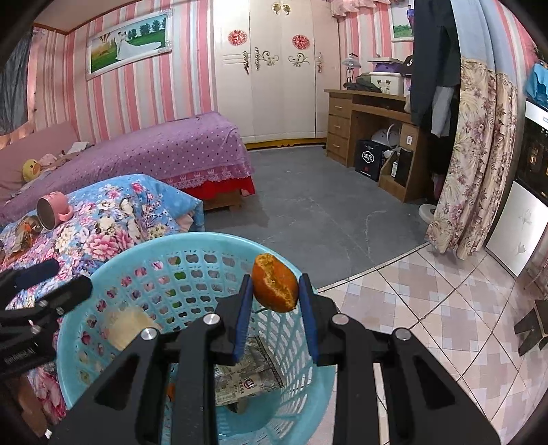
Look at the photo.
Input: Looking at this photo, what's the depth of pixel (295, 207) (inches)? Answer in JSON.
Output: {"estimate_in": 49.3}
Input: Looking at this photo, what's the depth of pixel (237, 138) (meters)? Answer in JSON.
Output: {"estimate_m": 0.966}
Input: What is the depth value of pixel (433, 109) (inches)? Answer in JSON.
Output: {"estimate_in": 30.0}
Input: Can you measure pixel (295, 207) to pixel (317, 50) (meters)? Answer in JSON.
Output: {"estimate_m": 2.159}
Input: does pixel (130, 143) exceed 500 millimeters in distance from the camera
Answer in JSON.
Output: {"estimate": true}
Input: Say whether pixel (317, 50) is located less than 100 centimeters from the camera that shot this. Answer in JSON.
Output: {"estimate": false}
